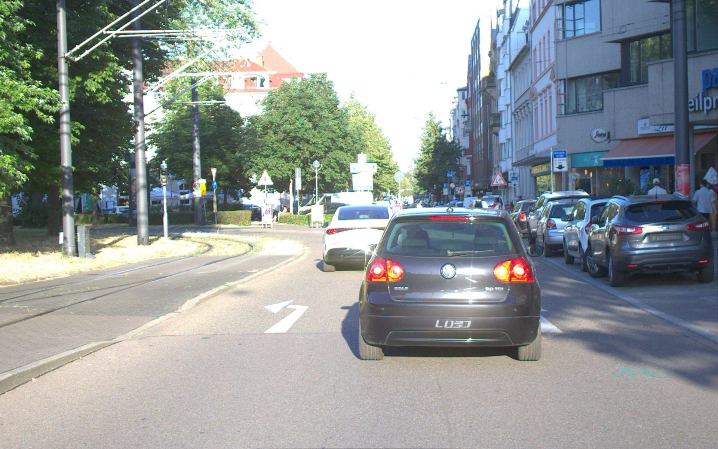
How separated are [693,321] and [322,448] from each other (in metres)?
9.54

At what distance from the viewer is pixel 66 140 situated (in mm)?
36370

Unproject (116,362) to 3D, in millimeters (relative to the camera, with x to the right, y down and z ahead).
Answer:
(-2345, 1383, 12515)

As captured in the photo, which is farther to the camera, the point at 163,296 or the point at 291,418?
the point at 163,296

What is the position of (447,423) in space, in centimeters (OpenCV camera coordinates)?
(64, 142, 903)

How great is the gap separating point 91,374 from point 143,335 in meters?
3.65

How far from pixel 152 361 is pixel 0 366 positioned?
155 centimetres

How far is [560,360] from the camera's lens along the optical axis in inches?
490

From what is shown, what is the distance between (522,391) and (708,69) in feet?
99.2

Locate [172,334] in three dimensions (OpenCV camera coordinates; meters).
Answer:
(-2.21, 1.37, 15.35)

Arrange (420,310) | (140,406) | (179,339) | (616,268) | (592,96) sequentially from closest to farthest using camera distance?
(140,406) < (420,310) < (179,339) < (616,268) < (592,96)

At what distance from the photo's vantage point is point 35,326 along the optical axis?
16.0 m

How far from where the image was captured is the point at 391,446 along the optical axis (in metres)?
8.24

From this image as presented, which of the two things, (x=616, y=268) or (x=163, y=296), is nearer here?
(x=163, y=296)

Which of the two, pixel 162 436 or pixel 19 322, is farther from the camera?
pixel 19 322

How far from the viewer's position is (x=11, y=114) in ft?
83.2

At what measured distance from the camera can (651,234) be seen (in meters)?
21.9

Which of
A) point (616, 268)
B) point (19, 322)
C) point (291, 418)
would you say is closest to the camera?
point (291, 418)

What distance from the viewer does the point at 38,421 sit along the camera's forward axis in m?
9.21

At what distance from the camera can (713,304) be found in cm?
1894

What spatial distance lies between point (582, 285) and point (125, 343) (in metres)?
11.5

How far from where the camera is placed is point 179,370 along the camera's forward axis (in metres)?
12.0

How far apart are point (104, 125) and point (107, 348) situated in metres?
30.6
